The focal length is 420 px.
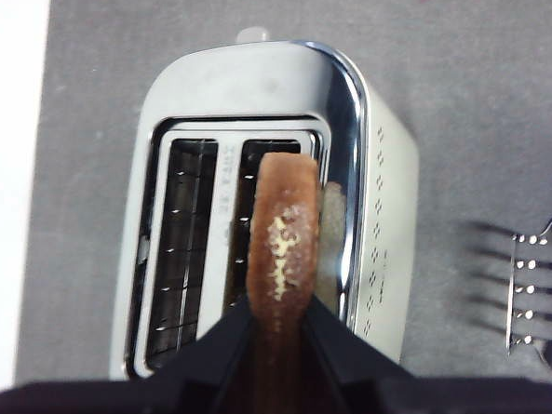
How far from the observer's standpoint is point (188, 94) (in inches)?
10.38

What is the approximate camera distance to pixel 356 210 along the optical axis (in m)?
0.212

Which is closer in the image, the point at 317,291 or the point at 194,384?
the point at 194,384

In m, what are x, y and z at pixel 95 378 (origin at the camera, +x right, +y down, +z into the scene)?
(-0.227, 0.215, 0.532)

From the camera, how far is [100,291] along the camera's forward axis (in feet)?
1.766

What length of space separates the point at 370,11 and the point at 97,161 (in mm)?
377

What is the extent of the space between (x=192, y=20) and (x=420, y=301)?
0.396 metres

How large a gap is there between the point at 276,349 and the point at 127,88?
506mm

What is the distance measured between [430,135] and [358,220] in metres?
0.191

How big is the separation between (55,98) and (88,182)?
0.474 feet

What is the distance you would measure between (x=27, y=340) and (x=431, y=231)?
0.566m

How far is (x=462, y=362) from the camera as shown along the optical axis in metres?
0.342

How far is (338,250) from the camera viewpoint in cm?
21.0

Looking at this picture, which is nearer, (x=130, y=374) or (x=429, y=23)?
(x=130, y=374)

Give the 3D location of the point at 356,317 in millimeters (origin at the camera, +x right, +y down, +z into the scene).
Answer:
(41, 57, 215)

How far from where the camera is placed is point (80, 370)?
547 millimetres

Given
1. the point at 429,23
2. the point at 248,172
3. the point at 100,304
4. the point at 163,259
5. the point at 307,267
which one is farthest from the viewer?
the point at 100,304

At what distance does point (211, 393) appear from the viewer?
73 mm

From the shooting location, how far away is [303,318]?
106mm

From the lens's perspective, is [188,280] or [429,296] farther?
[429,296]

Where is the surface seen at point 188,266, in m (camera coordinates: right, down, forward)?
(-0.059, 0.040, 0.286)

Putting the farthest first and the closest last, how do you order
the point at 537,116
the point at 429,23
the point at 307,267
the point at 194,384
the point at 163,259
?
the point at 429,23 → the point at 537,116 → the point at 163,259 → the point at 307,267 → the point at 194,384

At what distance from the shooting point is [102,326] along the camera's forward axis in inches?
20.98
